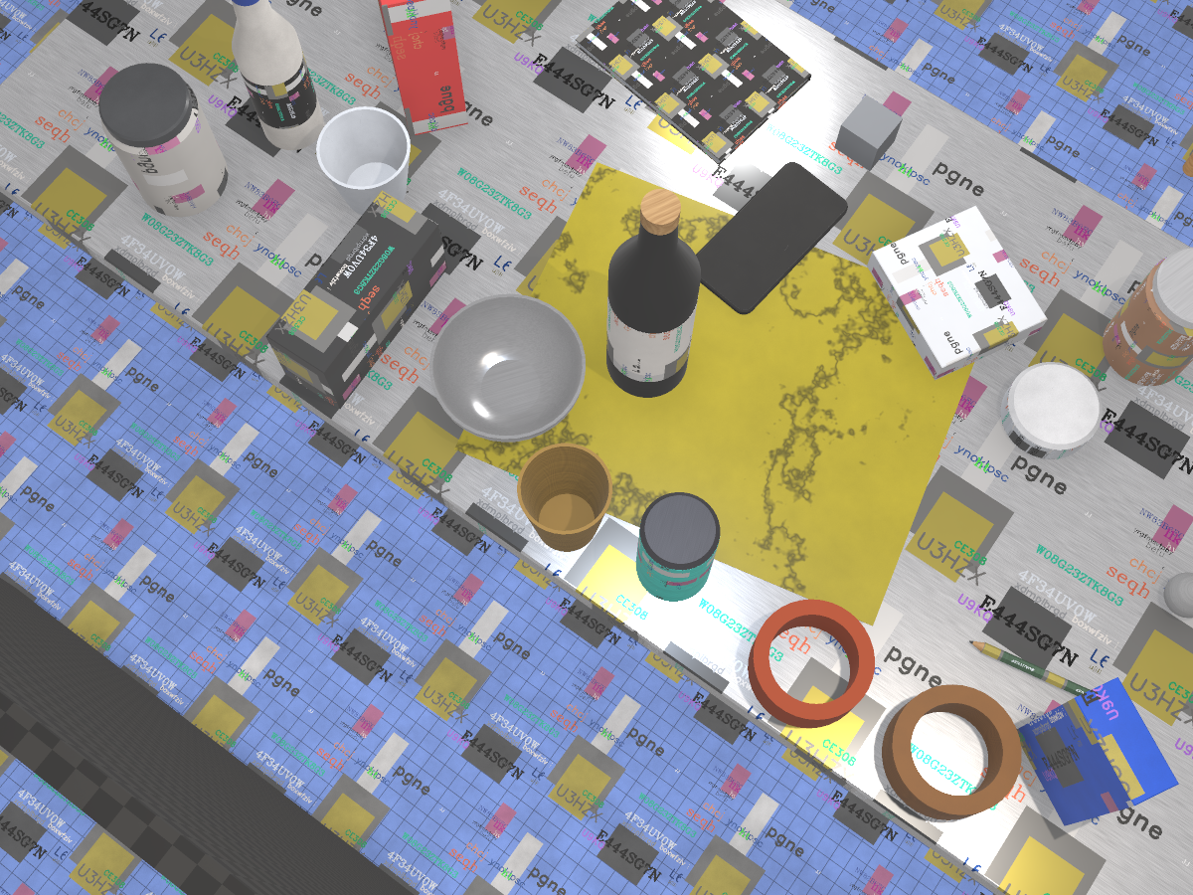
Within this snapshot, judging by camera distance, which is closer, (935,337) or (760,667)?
(760,667)

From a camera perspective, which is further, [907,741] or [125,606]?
[125,606]

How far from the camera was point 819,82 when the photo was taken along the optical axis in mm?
1502

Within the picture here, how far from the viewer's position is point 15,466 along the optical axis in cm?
222.9

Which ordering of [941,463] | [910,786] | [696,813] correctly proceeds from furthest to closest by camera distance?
[696,813], [941,463], [910,786]

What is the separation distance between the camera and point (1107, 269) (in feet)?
4.709

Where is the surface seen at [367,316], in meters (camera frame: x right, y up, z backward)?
(-0.201, 0.115, -1.319)

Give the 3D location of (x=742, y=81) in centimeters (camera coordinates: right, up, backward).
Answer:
(14.5, 36.4, -149.0)

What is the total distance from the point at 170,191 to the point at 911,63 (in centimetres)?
145.4

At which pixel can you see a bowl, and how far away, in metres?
(507, 367), 1.396 metres

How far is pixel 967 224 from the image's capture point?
141.5 cm

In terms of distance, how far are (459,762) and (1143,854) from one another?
41.72 inches

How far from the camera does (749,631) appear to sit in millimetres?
1320

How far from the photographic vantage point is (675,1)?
152.0 cm

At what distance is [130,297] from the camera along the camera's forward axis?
2.319 meters

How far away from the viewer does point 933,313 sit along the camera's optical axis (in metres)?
1.385

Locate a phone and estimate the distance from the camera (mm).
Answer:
(768, 237), 1436 mm

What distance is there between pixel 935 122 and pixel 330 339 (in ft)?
2.089

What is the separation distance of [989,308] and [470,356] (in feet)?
1.581
